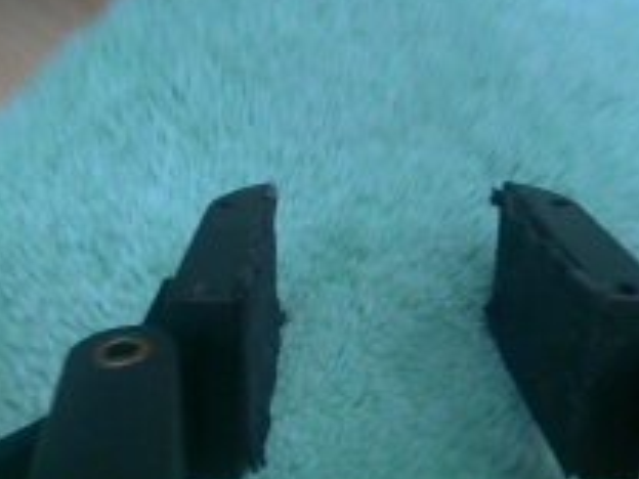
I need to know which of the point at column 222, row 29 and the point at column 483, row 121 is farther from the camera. the point at column 222, row 29
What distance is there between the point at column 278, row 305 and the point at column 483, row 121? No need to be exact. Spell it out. six centimetres
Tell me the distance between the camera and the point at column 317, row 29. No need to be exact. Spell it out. fifteen centimetres
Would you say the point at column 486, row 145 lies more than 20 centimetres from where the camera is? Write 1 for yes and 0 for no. 0
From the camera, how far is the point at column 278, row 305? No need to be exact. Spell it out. ten centimetres
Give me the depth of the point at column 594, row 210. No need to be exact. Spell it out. eleven centimetres
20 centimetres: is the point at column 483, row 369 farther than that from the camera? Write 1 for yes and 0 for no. 0
